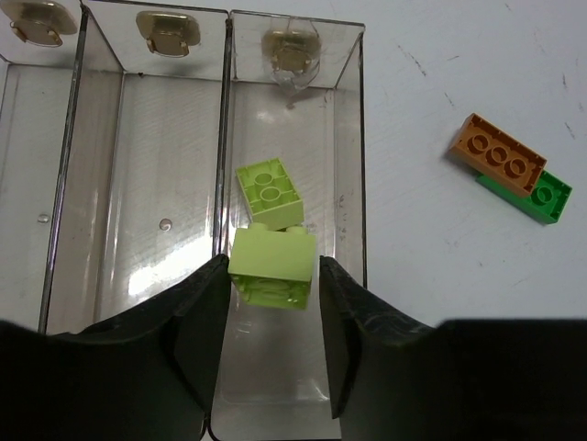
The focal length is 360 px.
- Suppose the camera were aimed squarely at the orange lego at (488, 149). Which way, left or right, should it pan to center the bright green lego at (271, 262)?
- left
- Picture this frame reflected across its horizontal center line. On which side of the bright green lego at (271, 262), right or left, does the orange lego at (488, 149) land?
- right
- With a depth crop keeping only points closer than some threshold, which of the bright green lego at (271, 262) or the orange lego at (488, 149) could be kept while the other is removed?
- the bright green lego
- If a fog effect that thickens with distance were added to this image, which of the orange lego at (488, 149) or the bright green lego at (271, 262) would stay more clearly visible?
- the bright green lego
